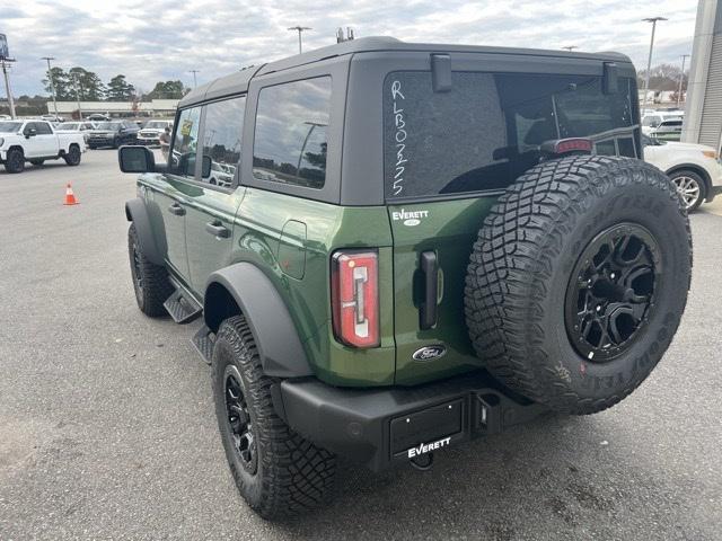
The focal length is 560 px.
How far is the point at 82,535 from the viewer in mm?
2439

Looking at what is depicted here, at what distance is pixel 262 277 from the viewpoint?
238 cm

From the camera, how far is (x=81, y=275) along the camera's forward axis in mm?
6699

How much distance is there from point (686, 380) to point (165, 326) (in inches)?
161

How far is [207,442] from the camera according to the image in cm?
314

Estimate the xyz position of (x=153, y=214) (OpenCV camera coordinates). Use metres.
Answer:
(-1.65, -0.44, 4.49)

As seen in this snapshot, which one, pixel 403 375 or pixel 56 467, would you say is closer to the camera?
pixel 403 375

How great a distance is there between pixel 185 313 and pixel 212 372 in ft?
4.44

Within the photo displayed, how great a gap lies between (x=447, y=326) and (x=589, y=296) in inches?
21.2

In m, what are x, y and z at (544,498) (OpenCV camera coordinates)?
(0.85, 1.06, 2.62)

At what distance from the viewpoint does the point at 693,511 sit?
249 centimetres

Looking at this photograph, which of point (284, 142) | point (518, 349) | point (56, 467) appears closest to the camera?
point (518, 349)

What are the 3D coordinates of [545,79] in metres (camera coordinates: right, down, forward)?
(0.80, -0.83, 2.44)

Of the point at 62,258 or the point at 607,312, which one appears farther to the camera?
the point at 62,258

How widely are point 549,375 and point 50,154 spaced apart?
22578 mm

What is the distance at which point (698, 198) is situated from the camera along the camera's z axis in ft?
30.7

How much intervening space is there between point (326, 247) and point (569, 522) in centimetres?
164

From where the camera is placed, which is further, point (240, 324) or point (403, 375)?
point (240, 324)

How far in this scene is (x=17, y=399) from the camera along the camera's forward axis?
12.1ft

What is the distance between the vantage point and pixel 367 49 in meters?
2.04

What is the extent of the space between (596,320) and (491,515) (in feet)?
3.36

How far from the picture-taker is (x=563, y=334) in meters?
2.01

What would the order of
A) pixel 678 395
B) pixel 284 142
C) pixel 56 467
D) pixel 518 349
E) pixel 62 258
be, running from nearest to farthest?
1. pixel 518 349
2. pixel 284 142
3. pixel 56 467
4. pixel 678 395
5. pixel 62 258
